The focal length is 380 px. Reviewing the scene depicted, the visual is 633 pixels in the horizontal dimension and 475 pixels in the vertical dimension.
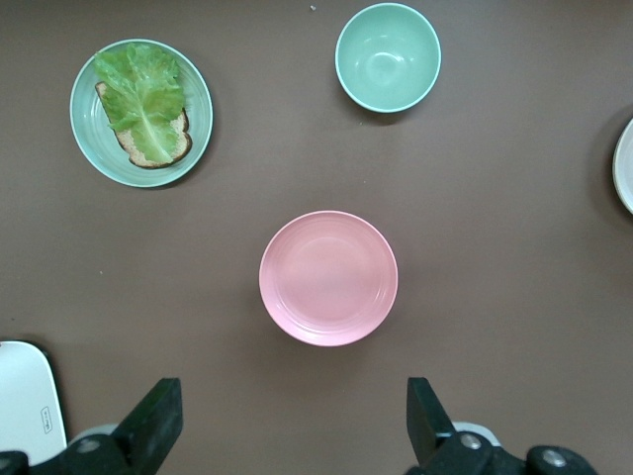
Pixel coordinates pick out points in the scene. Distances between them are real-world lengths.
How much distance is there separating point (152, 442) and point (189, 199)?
0.475 m

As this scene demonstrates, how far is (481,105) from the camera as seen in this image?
1.768 feet

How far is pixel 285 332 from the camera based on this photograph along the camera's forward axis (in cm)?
58.1

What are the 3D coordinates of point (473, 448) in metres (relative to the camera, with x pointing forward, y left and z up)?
(0.100, -0.041, -0.055)

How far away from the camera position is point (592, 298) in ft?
1.854

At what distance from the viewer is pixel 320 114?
1.789 feet

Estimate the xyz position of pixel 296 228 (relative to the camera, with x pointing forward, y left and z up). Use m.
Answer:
(0.550, 0.033, 0.020)

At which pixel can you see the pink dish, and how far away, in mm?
(328, 278), 567 mm

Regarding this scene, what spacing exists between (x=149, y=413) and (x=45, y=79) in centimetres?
61.6

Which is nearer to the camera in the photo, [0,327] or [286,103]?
[286,103]

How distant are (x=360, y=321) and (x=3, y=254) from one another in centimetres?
54.7

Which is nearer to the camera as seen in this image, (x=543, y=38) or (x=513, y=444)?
(x=543, y=38)

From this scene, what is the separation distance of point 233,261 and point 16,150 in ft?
1.175

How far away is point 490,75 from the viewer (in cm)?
53.5

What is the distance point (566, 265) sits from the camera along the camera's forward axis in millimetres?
561

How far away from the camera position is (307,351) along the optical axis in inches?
22.98

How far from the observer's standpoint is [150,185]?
54.1cm
